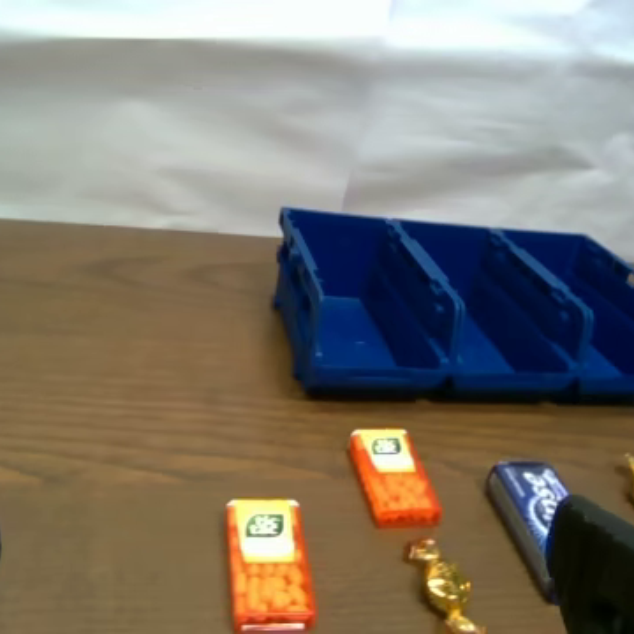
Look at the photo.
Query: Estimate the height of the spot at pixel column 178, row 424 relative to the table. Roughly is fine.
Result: 0.00 meters.
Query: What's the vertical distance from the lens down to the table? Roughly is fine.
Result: 0.25 meters.
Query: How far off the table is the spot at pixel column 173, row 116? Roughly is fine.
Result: 0.12 meters.
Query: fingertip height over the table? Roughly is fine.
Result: 0.17 meters.
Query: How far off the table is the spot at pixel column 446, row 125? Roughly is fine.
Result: 0.14 meters.
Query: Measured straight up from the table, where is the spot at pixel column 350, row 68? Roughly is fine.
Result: 0.18 meters.
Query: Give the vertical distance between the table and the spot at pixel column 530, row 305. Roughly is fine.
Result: 0.06 meters.
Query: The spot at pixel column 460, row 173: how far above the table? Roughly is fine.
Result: 0.09 meters.
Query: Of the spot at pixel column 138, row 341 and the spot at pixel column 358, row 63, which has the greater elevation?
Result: The spot at pixel column 358, row 63.
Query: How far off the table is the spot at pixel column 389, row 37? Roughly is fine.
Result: 0.22 meters.
